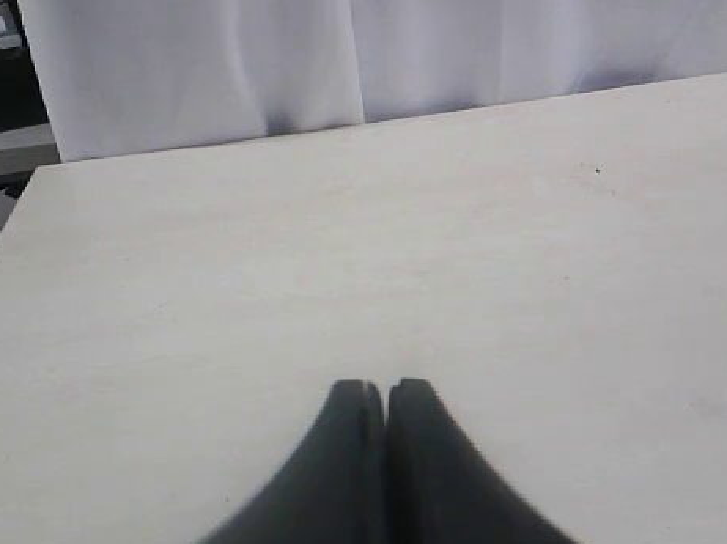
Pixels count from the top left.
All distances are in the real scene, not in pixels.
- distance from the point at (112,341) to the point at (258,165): 214 millimetres
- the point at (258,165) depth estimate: 606 millimetres
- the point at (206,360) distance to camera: 416 millimetres
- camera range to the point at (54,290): 490 millimetres
